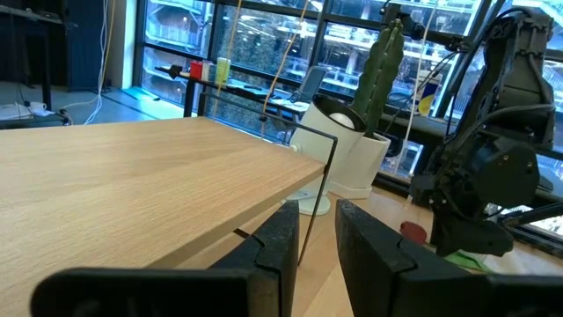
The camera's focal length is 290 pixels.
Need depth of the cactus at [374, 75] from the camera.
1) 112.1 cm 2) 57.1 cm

2)

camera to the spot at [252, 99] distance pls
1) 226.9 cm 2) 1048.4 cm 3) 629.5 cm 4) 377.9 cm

1)

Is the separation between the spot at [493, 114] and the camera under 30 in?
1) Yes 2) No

1)

